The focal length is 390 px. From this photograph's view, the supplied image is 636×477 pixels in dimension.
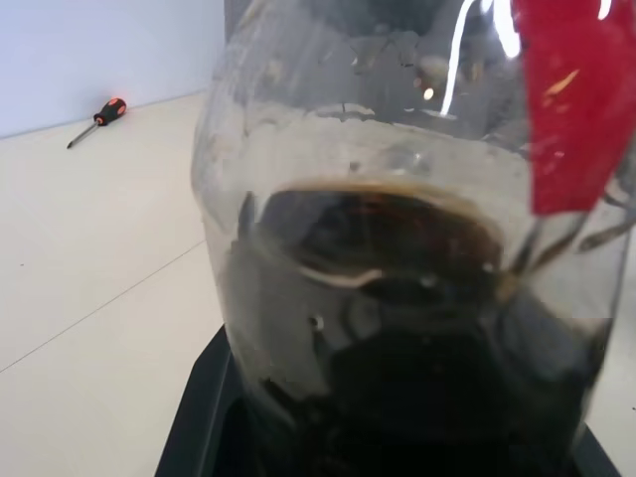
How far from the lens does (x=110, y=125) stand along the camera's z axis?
58.5 centimetres

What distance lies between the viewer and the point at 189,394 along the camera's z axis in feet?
0.233

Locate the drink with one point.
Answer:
(398, 327)

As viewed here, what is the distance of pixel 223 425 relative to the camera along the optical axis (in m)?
0.062

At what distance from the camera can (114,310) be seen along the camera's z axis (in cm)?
28.5

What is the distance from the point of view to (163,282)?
308mm

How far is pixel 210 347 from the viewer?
0.079 meters

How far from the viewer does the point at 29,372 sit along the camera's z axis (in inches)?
9.43
